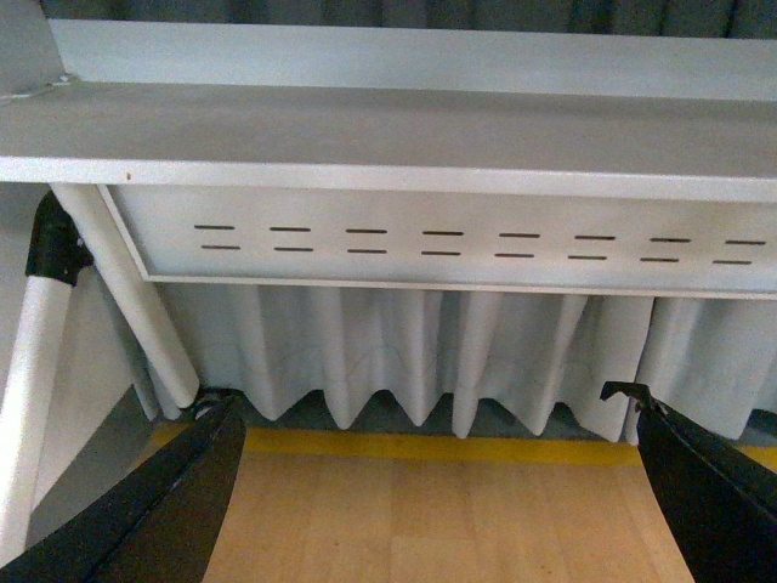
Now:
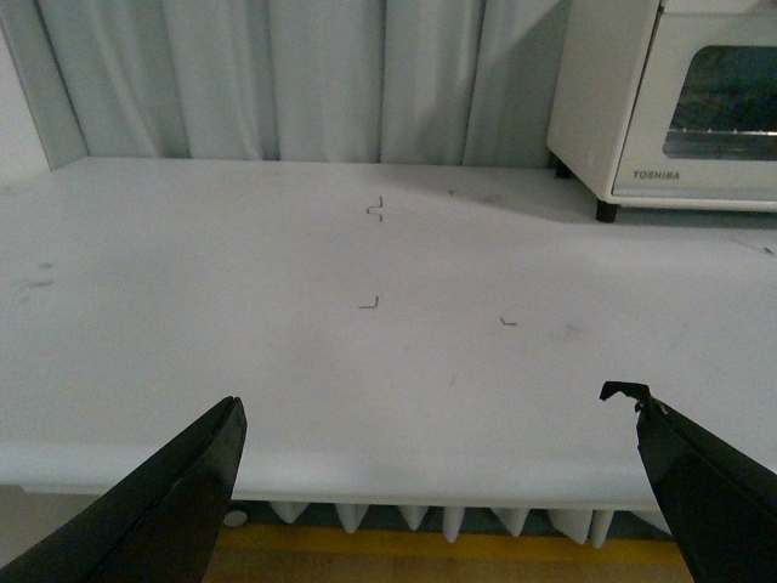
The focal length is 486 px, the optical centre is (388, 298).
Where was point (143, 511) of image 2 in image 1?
on the gripper
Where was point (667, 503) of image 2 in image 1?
on the gripper
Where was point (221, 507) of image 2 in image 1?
on the gripper
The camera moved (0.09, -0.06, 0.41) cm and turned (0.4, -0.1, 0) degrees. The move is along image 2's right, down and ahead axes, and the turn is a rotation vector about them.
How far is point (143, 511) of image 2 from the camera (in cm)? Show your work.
In image 1: it moves with the camera, so can't triangulate
Estimated depth ≈ 6.7 cm
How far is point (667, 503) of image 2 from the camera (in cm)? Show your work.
In image 1: it moves with the camera, so can't triangulate
Estimated depth ≈ 8.8 cm
